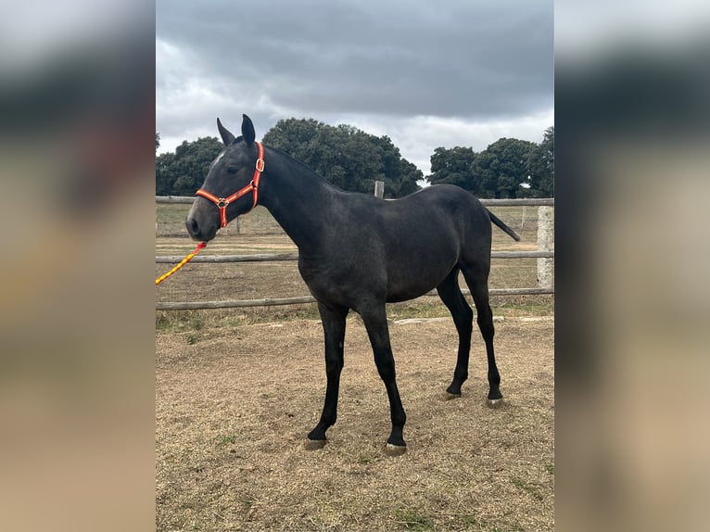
What depth does the camera see the horse @ (361, 257) at?
Answer:
2.71 metres
How wide is the lead rope @ (181, 263), for grasping purposes?
Answer:
0.02 metres
